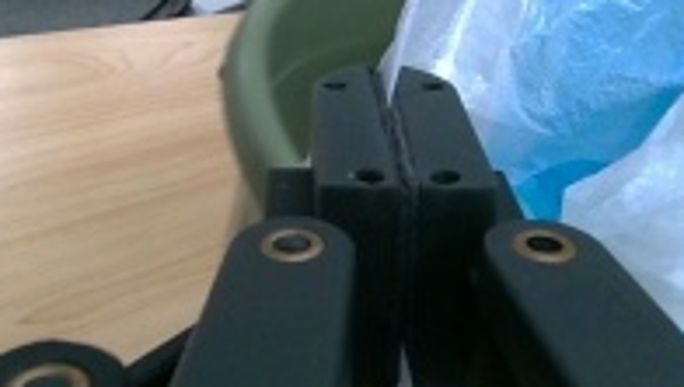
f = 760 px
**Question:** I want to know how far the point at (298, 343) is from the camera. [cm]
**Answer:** 6.4

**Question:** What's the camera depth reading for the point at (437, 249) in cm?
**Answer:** 8.6

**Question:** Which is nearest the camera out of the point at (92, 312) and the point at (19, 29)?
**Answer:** point at (92, 312)

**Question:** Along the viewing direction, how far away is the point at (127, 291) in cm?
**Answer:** 36.4

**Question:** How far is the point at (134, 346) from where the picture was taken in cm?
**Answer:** 34.2

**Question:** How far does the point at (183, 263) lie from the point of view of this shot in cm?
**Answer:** 38.9

